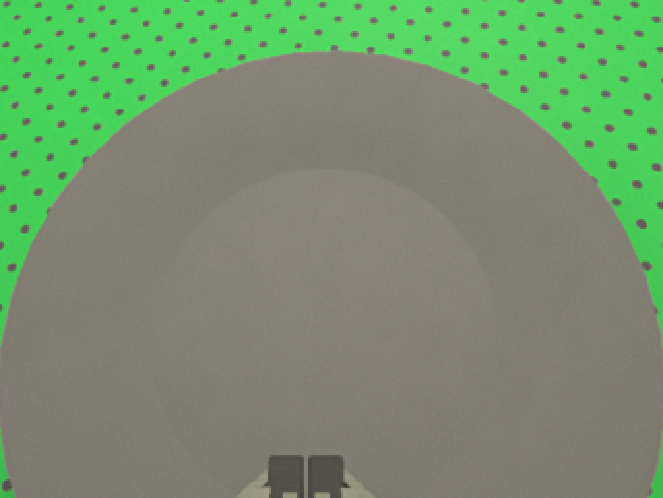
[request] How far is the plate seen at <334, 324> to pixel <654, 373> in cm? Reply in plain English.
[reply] ~10.9cm
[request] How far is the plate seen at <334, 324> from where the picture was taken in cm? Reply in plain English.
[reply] The plate seen at <334, 324> sits about 21.8cm away.
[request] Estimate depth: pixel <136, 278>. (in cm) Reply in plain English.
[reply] Looks like 22.4cm.
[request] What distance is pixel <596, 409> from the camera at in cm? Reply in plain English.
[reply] Maybe 19.5cm.
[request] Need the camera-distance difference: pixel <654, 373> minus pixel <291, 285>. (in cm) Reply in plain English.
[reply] My estimate is -3.2cm.
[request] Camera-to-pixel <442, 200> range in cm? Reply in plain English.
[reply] About 23.2cm from the camera.
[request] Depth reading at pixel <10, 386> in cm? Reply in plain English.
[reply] It's 19.8cm away.
